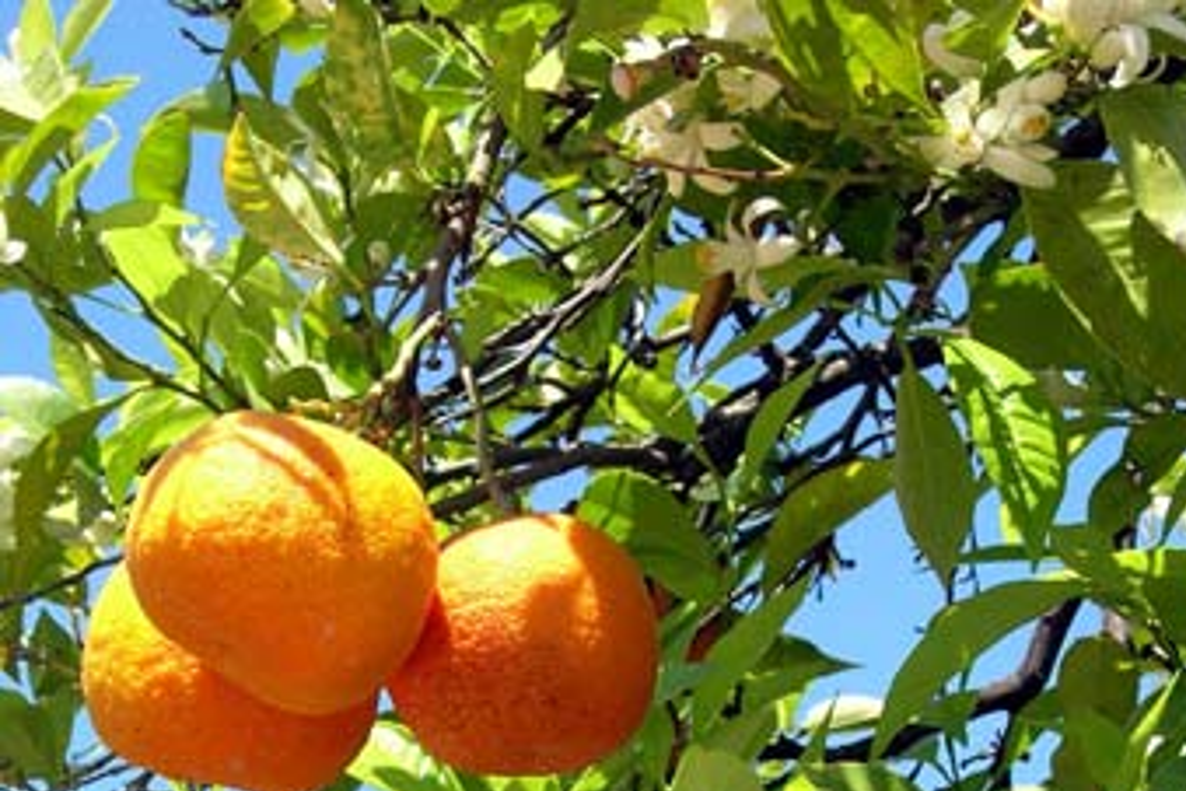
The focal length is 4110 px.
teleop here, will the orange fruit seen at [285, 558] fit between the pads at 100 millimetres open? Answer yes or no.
yes
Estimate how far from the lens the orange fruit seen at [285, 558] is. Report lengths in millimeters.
1014 millimetres
